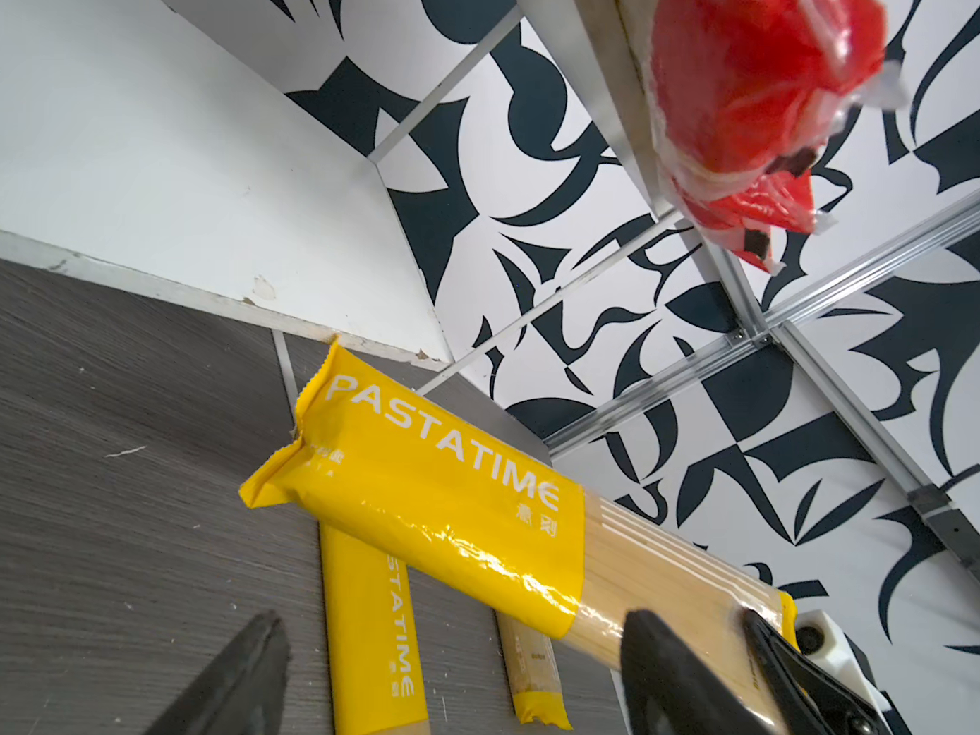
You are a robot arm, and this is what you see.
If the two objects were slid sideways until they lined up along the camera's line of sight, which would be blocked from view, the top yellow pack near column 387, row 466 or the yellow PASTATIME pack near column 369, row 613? The yellow PASTATIME pack.
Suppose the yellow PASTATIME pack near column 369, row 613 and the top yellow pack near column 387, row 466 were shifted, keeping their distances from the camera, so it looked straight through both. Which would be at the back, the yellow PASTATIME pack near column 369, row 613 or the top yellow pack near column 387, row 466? The yellow PASTATIME pack.
